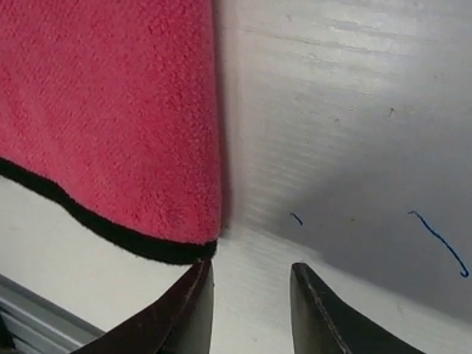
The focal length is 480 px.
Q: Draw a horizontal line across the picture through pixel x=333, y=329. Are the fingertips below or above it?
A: Above
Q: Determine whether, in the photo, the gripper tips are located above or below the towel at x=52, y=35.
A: Below
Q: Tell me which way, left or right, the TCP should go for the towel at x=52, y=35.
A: Left
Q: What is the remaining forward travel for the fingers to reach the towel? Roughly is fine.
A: Approximately 0.06 m
